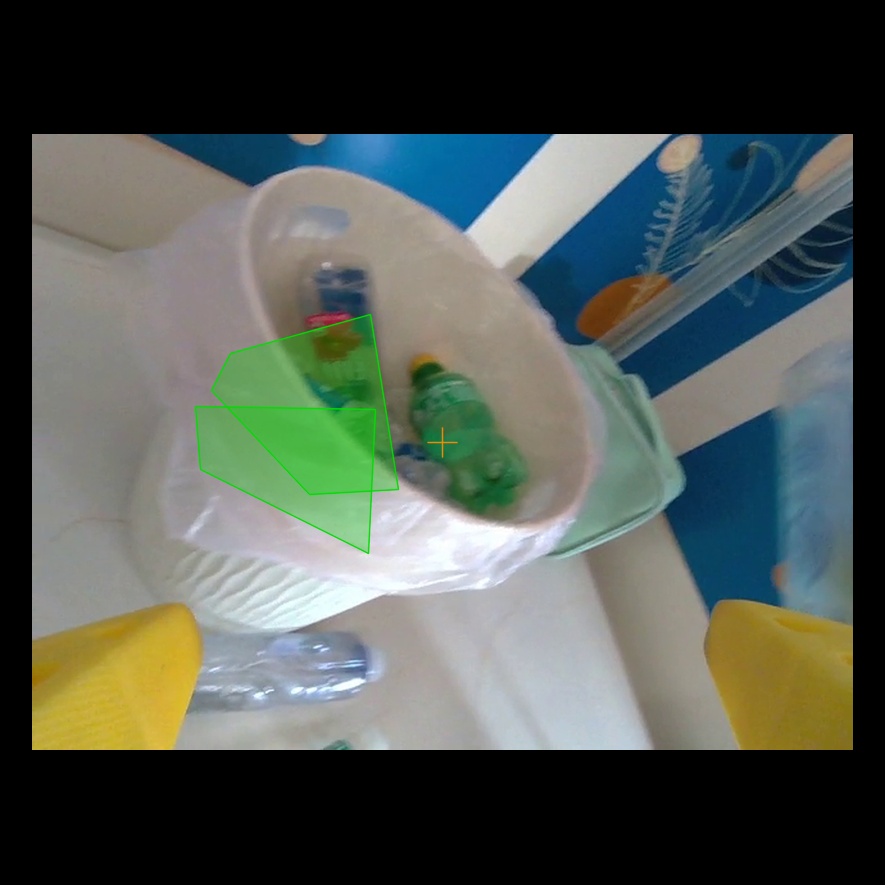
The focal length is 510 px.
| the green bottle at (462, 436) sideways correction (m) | right 0.011 |
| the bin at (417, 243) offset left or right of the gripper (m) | left 0.024 |
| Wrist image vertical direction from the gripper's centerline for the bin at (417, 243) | up |
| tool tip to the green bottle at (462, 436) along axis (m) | 0.266 |
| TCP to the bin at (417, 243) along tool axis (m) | 0.349 |
